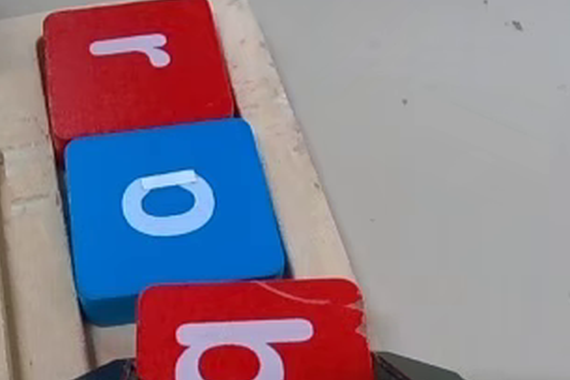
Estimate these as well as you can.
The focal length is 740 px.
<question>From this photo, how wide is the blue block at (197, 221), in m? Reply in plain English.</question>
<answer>The physical width of the blue block at (197, 221) comes out to 0.030 m.</answer>
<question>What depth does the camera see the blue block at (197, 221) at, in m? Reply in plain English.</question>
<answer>The blue block at (197, 221) appears at a camera distance of 0.107 m.</answer>
